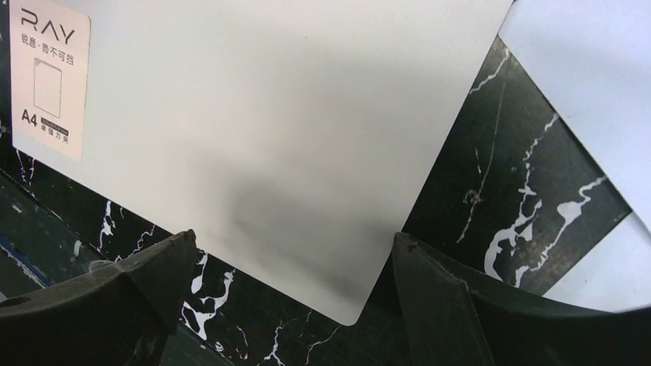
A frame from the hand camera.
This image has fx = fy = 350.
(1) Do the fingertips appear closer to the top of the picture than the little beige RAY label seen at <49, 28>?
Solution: No.
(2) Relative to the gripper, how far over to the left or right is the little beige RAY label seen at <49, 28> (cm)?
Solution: Roughly 12.8cm to the left.
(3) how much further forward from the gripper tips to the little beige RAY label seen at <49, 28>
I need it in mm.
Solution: Approximately 106mm.
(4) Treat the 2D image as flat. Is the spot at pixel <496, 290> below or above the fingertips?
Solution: The spot at pixel <496, 290> appears below the fingertips in the 2D image.
